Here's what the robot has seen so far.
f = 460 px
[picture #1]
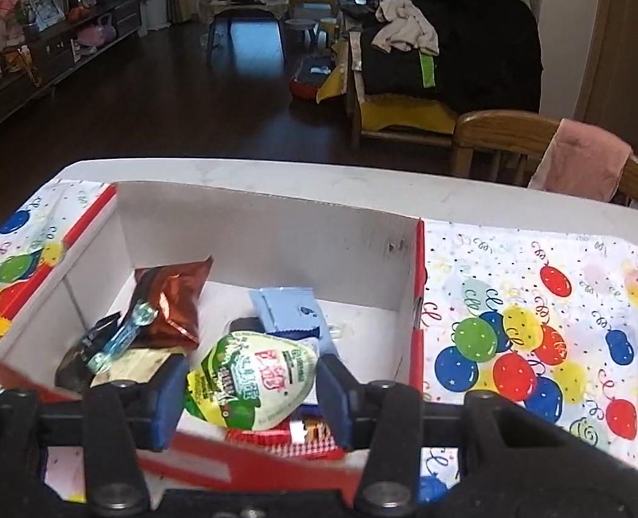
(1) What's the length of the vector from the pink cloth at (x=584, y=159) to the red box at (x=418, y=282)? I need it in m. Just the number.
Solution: 0.636
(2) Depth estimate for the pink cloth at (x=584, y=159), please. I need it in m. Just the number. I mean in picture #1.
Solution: 0.736
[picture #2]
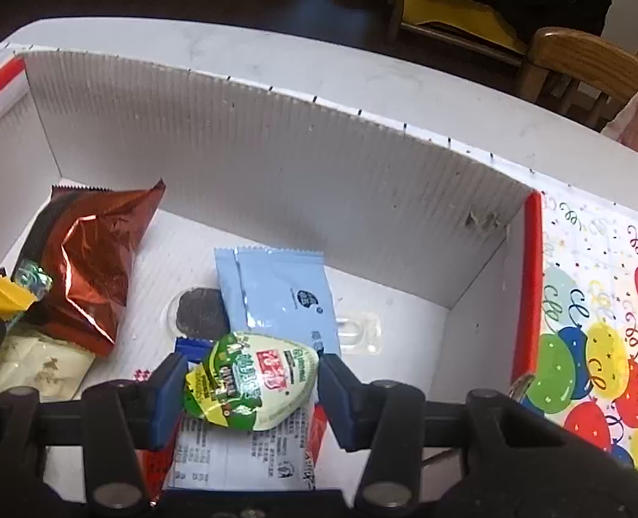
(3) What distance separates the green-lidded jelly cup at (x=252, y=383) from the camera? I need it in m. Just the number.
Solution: 0.140
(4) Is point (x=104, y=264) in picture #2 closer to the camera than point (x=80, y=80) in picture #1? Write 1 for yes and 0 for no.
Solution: 1
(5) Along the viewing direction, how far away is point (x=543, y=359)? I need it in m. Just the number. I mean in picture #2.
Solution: 0.261
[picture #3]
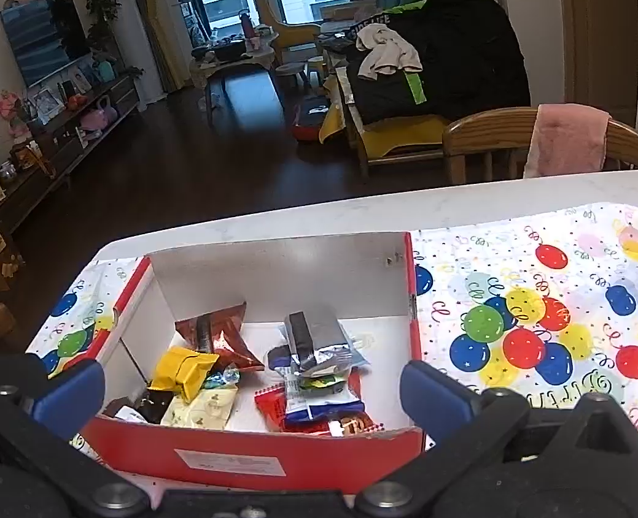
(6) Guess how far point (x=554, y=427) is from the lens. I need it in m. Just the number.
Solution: 0.080
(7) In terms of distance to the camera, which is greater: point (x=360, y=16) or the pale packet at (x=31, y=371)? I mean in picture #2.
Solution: point (x=360, y=16)
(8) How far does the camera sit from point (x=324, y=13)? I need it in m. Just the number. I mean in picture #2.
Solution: 1.888
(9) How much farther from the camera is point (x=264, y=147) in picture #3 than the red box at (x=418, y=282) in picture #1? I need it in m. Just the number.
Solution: 2.530
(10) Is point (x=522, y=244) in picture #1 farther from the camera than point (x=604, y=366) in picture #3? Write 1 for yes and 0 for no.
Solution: 1
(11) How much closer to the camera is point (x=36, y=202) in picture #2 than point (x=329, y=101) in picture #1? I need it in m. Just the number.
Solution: 2.311
